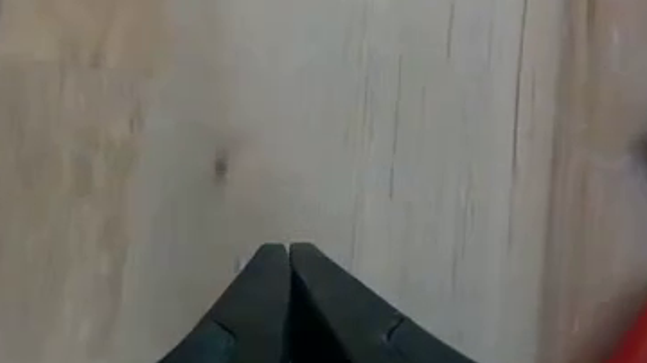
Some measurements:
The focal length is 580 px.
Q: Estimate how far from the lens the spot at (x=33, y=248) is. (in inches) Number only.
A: 5.4
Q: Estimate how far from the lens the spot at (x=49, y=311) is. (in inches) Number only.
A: 5.3
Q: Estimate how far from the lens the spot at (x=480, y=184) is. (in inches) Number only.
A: 5.9
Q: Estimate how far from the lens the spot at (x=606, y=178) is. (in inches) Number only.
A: 6.0
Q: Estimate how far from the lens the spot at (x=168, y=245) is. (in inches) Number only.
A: 5.5
